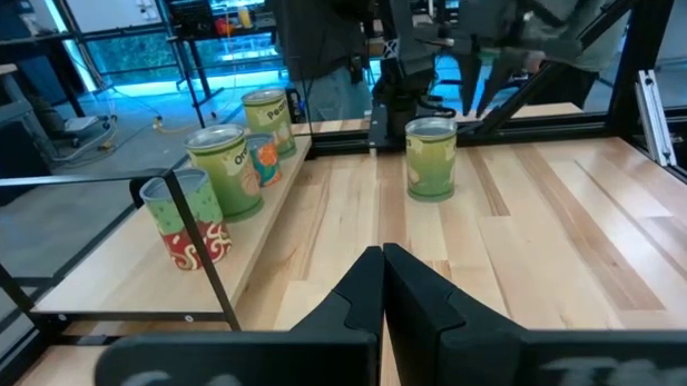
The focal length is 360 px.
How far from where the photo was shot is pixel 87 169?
2.828 meters

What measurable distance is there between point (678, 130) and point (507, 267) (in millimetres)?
469

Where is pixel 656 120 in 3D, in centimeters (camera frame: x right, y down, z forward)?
(47.2, -10.9, 53.5)

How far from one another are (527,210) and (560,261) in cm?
9.7

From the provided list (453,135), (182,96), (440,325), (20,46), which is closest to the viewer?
(440,325)

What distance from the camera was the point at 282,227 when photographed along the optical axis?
1.609 ft

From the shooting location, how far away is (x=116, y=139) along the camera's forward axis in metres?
3.352

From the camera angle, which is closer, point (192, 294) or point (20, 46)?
point (192, 294)

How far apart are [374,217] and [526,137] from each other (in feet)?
1.096

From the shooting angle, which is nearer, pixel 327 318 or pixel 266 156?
pixel 327 318

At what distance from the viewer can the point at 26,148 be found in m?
2.622

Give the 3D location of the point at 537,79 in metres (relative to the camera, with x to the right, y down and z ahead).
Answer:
(0.310, -0.182, 0.573)

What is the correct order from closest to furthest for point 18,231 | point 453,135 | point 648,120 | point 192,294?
1. point 192,294
2. point 453,135
3. point 648,120
4. point 18,231

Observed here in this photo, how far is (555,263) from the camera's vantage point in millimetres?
375

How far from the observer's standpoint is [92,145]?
3218 mm

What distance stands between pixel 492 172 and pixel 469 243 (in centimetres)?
17.8

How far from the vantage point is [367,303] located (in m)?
0.068

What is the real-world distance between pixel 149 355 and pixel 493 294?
36.5 cm

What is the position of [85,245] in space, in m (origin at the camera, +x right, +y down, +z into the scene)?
(-1.419, 0.288, 1.972)

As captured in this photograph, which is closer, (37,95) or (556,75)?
(556,75)

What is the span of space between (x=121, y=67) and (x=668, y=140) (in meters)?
4.431

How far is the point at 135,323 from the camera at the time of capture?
369mm

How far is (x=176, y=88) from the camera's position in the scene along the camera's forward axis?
13.029 ft
